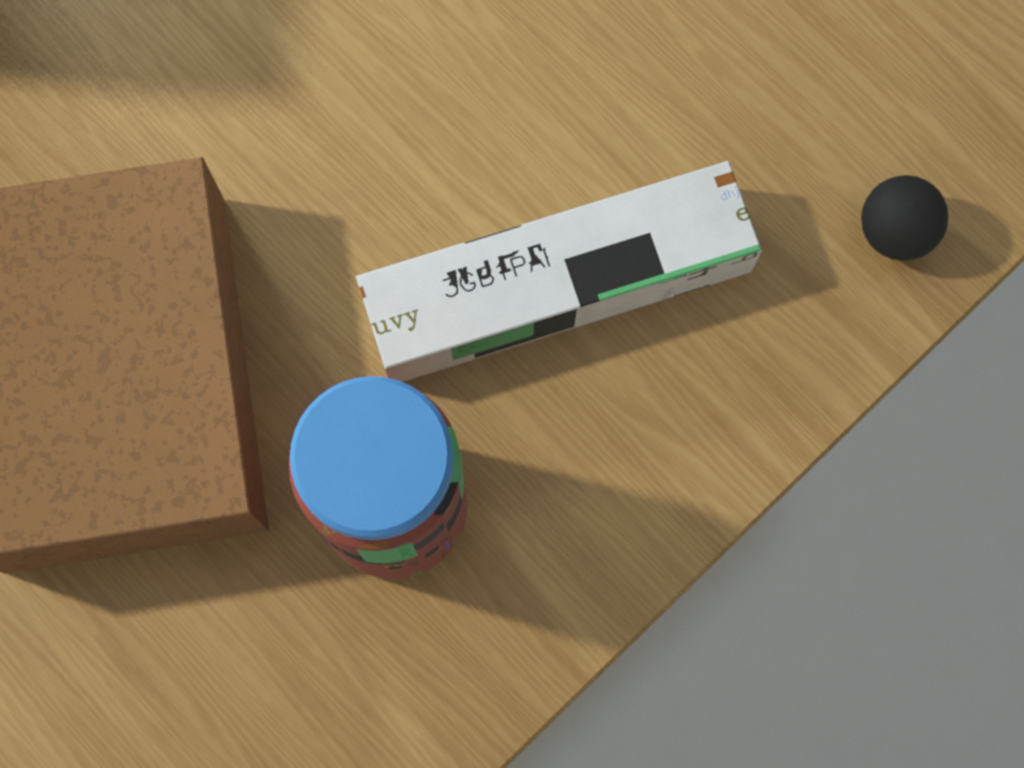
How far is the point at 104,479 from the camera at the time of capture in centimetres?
73.4

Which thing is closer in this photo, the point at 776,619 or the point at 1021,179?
the point at 1021,179

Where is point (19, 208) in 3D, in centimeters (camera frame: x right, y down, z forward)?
(-21.8, -7.8, 75.9)

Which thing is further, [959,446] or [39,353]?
[959,446]

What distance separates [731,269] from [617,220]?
60 mm

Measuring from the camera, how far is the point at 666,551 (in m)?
0.788

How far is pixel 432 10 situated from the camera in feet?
2.772

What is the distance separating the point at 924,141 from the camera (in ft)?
2.725

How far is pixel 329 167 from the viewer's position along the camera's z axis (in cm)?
82.7

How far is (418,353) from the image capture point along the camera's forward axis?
770mm

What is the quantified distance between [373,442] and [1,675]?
0.240 meters

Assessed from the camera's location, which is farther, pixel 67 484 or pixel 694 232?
pixel 694 232

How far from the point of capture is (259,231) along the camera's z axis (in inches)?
32.31

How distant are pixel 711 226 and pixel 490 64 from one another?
143 mm

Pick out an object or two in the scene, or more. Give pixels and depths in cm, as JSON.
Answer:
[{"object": "ball", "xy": [904, 218], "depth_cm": 78.2}]

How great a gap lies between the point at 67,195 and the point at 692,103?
0.980ft

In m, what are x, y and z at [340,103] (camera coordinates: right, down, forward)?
(-0.083, -0.136, 0.834)

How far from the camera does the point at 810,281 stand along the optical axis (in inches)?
32.11
